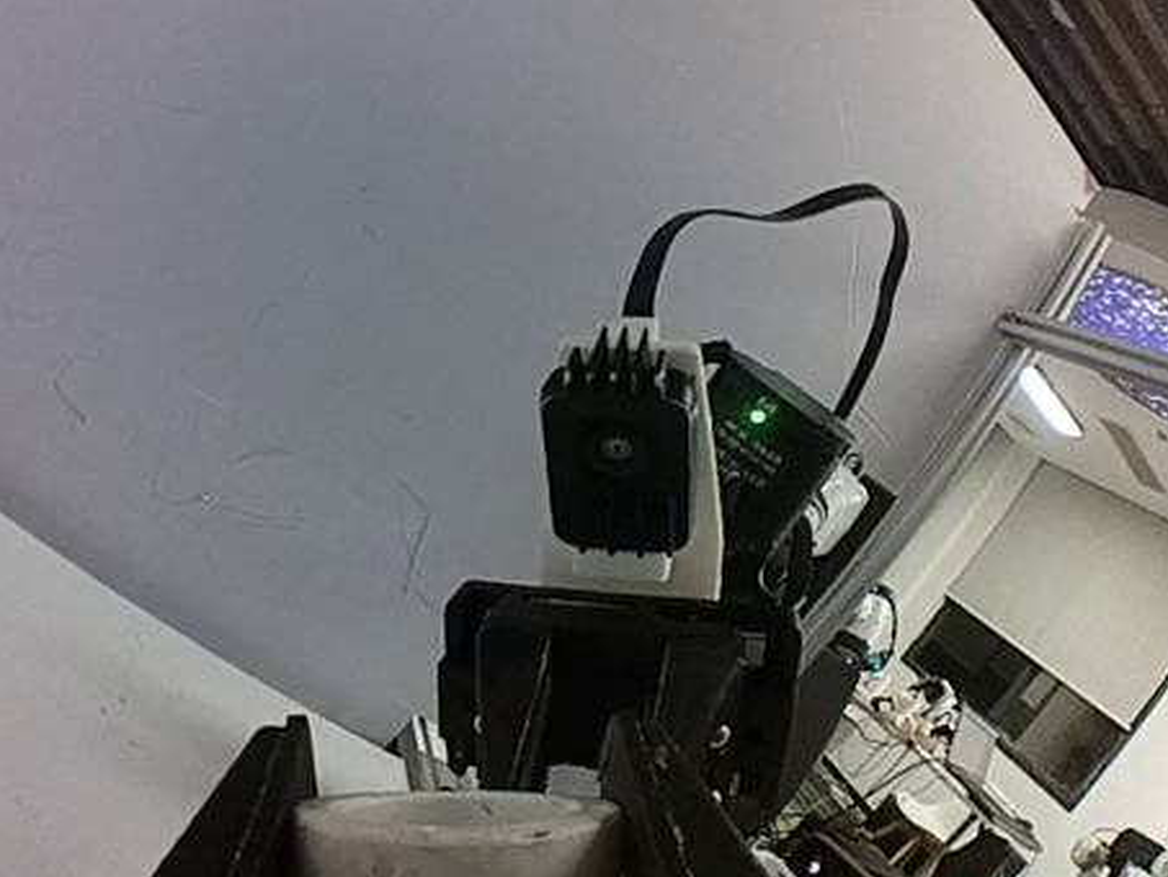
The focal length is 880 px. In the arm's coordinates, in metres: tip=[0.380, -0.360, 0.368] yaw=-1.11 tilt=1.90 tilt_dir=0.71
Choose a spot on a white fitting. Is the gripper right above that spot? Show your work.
White fitting: pixel (395, 867)
Spot straight below the gripper: below the image
Gap right in the image ≈ -0.005 m
Gap up in the image ≈ -0.021 m (measured parallel to the ground, though from here the point appears above the landing spot)
Image right, in the arm's axes = (cos(yaw), sin(yaw)) = (cos(-1.11), sin(-1.11)) = (0.445, -0.896)
Image up, in the arm's axes = (-sin(yaw), cos(yaw)) = (0.896, 0.445)
Move = gap right * image right + gap up * image up = -0.005 * (0.445, -0.896) + (-0.021) * (0.896, 0.445) = (-0.021, -0.005) m
Target = tip + move = (0.380, -0.360) + (-0.021, -0.005) = (0.359, -0.365) m
Length of the move = sqrt((-0.021)^2 + (-0.005)^2) = 0.022 m
Lined up (within 0.02 m)? 0.022 >= 0.02, so no
